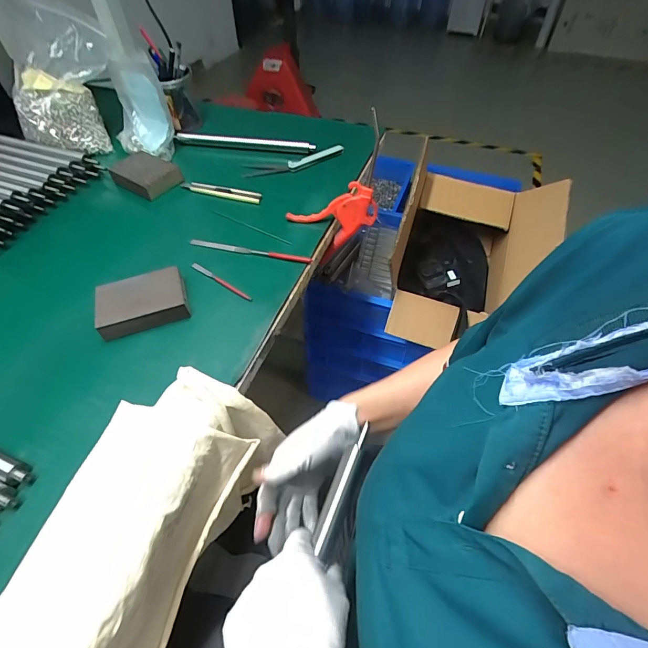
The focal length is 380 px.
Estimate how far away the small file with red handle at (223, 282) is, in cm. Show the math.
Edges: (192, 264), (251, 300)
True size ≈ 8.8 cm
Apparent size = √((251 − 192)² + (300 − 264)²) = 69 px
Depth = focal length × true size ÷ apparent size = 380 × 8.8 ÷ 69 = 48.5 cm
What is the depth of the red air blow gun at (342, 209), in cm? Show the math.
Edges: (370, 187), (319, 265)
True size ≈ 13.4 cm
Apparent size = √((370 − 319)² + (265 − 187)²) = 93 px
Depth = focal length × true size ÷ apparent size = 380 × 13.4 ÷ 93 = 54.8 cm
